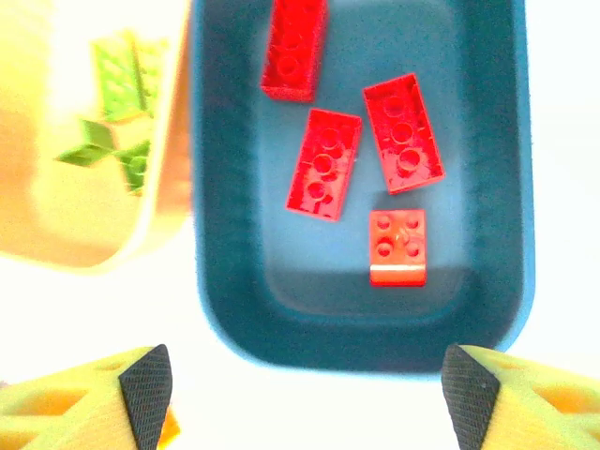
From the lens, the orange shallow dish at pixel (56, 217) is about twenty-nine centimetres away.
The forward offset of the dark teal shallow dish at pixel (225, 309) from the gripper's fingertips along the approach axis is nine centimetres.
The horizontal offset in the image from the tool tip to the small square red brick at pixel (398, 246) is five centimetres to the right.
With respect to the gripper tips, the lateral displacement of the dark teal shallow dish at pixel (225, 309) is four centimetres to the left.
The side of the gripper that the orange shallow dish at pixel (56, 217) is on is the left.
To be level with the small square red brick at pixel (398, 246), the gripper must still advance twelve centimetres.
